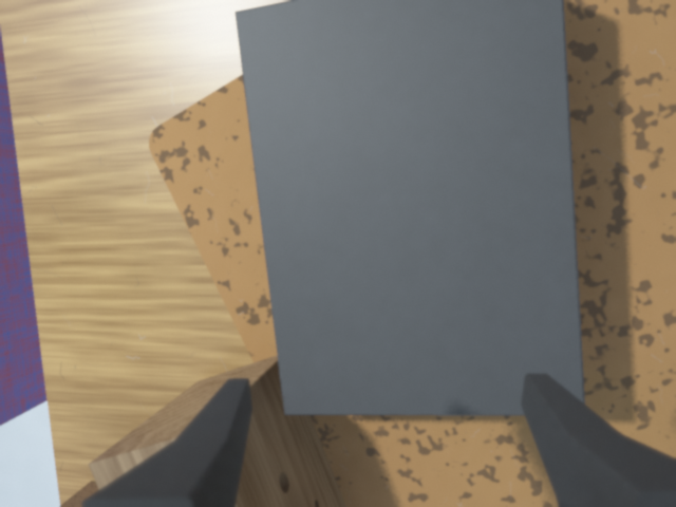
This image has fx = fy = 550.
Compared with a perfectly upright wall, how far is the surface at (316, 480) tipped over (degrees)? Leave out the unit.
0
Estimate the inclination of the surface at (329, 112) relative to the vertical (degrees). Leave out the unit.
90
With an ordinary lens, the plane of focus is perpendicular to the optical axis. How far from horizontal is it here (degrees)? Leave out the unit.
16
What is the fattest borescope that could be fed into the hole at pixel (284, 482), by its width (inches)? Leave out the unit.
0.3
